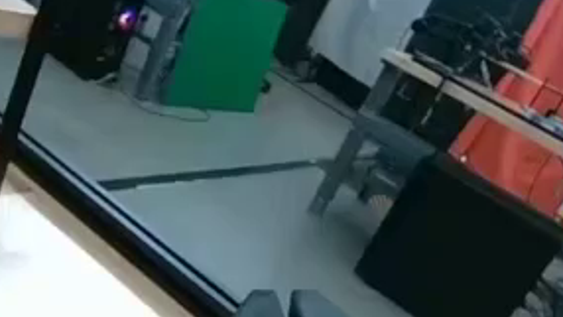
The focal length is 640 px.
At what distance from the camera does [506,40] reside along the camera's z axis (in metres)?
3.161

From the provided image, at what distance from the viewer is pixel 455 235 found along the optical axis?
2.366m

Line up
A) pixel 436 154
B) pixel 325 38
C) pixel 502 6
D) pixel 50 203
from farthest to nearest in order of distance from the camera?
1. pixel 325 38
2. pixel 502 6
3. pixel 436 154
4. pixel 50 203

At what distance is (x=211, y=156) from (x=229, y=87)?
0.807 m

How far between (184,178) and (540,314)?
5.141ft

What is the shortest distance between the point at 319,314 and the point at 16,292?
0.910ft

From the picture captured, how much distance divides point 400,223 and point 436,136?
2.678 ft

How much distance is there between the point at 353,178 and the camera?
3166mm

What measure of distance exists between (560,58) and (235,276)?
2.891m

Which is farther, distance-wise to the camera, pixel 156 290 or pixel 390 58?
pixel 390 58

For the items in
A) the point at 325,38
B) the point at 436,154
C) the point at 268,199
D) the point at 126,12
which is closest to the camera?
the point at 436,154

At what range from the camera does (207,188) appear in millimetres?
2825

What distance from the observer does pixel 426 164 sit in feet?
7.896

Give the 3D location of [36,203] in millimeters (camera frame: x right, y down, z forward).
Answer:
(-162, 30, 412)

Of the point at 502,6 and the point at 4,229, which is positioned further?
the point at 502,6

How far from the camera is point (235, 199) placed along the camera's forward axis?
2819 mm

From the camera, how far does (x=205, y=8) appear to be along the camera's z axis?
3.443 meters

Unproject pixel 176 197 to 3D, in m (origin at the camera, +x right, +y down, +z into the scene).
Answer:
(-0.429, 0.161, 2.580)

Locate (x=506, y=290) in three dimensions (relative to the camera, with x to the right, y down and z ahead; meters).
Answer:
(0.794, 0.469, 2.299)

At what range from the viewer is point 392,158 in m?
2.980

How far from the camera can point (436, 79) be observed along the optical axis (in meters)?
2.562

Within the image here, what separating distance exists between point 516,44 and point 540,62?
3.731 feet

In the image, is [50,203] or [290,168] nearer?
[50,203]
